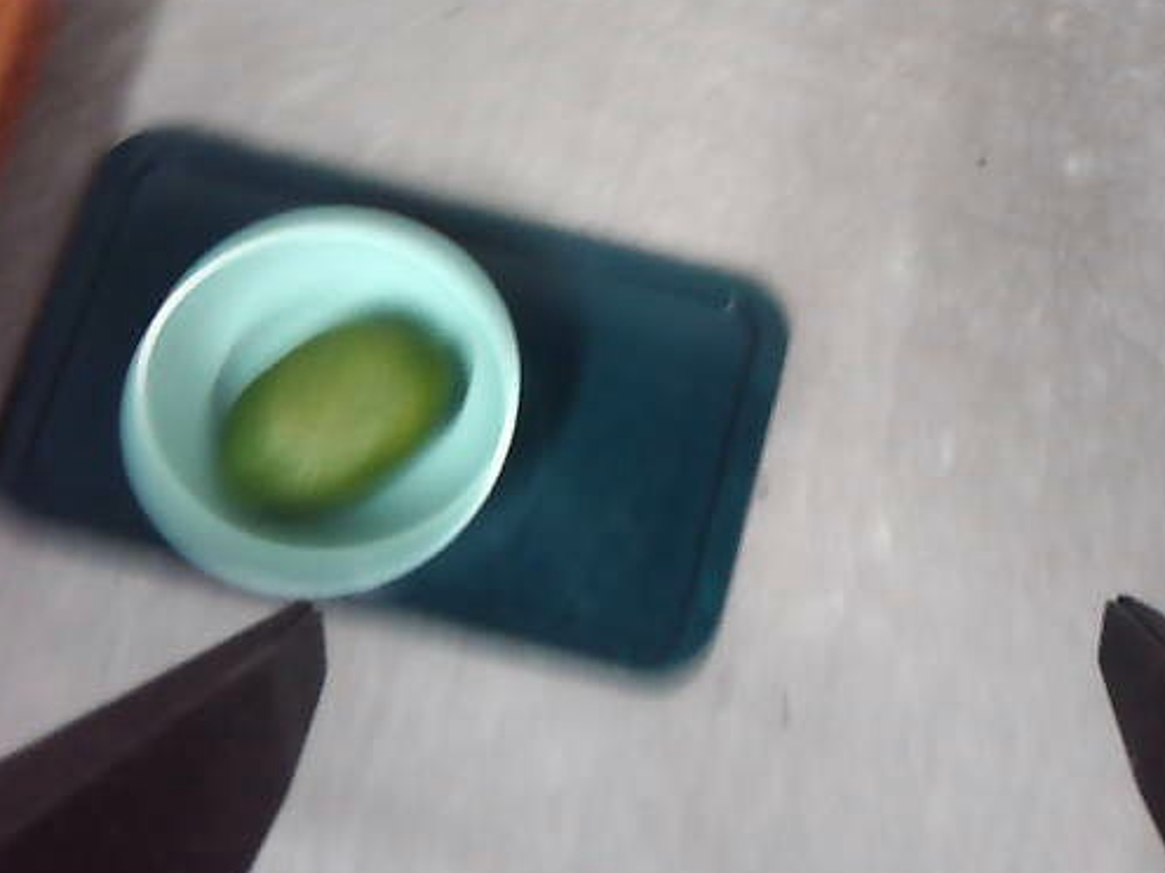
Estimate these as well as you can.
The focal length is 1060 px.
[INFO] the avocado seen at (x=344, y=414) physical width: 0.05 m
[INFO] the avocado seen at (x=344, y=414) depth (from camera): 0.35 m
[INFO] the avocado seen at (x=344, y=414) span: 0.08 m
